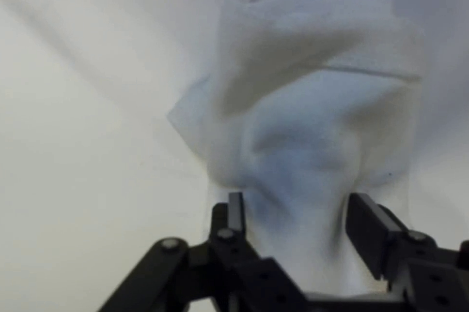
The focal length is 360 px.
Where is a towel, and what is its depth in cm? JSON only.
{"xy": [293, 121], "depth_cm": 15.7}
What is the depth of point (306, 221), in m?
0.172
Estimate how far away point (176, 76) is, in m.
0.170
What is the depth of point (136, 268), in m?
0.104
